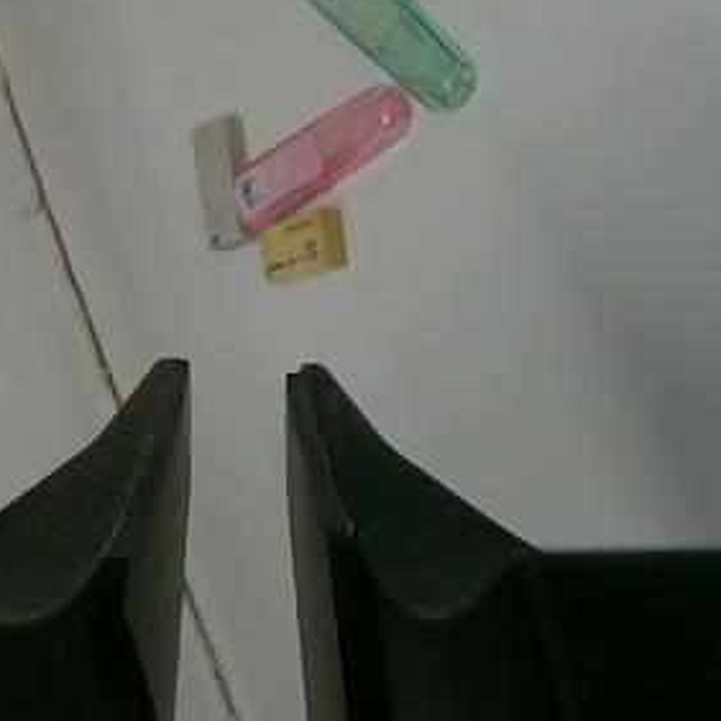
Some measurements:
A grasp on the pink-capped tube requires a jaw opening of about 2.5 centimeters.
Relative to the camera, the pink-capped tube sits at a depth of 39.1 centimeters.
